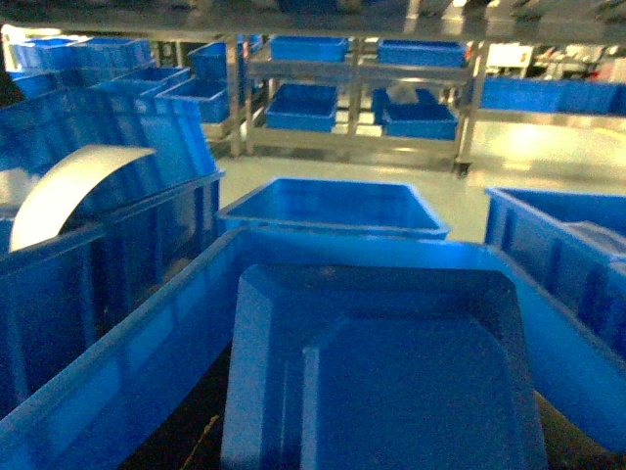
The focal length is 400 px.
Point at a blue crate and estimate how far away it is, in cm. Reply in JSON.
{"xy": [329, 200], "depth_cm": 92.0}
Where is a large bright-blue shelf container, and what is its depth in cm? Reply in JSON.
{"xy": [90, 416], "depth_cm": 21.1}
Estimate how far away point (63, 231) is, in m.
0.431
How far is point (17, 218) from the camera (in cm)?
45.4
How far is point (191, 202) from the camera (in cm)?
78.1
